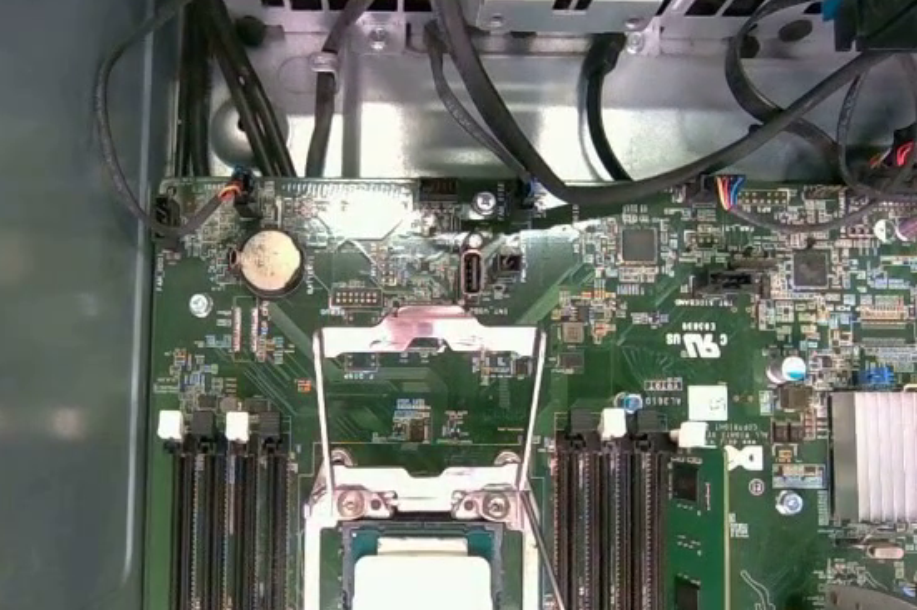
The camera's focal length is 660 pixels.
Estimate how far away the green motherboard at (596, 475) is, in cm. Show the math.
Physical span ≈ 22.9 cm
Endpoints: (150, 464), (865, 483)
Apparent span = √((865 − 150)² + (483 − 464)²) = 715 px
Distance from the camera = focal length × physical span ÷ apparent span = 660 × 22.9 ÷ 715 = 21.1 cm
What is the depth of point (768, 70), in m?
0.239
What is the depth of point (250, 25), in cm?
23.8
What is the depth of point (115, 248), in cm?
19.6
